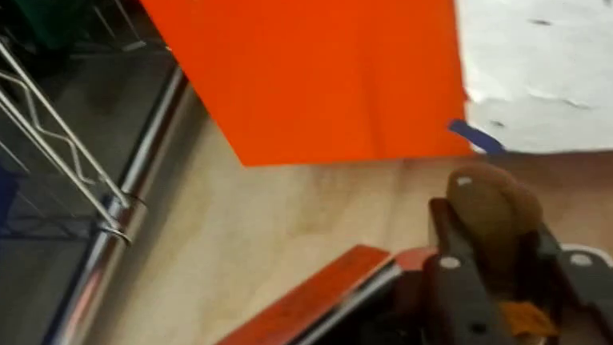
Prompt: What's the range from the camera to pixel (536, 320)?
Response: 0.124 meters

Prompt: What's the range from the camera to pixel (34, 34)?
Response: 0.540 meters

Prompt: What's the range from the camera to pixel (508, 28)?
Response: 0.261 meters

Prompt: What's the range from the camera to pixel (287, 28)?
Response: 0.294 meters

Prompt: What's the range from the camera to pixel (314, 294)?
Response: 0.113 meters

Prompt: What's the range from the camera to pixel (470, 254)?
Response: 0.128 meters

